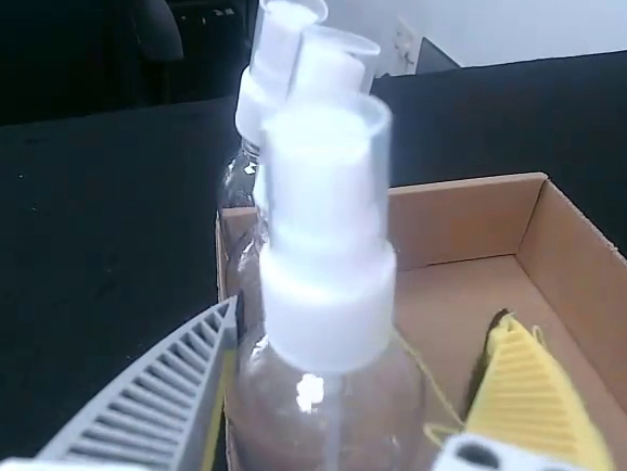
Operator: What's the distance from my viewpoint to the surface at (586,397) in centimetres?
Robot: Close to 21.6cm.
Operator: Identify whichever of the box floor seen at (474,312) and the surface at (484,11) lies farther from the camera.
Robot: The surface at (484,11) is more distant.
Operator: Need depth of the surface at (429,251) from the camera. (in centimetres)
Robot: The surface at (429,251) sits about 26.0cm away.
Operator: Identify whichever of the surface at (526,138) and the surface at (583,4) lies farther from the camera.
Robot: The surface at (583,4) is further away.
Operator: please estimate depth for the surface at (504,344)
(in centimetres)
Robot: 11.6cm or so.
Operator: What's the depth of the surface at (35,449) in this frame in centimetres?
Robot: Its depth is about 19.4cm.
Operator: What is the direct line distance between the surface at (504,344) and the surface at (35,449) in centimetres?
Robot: I get 18.3cm.
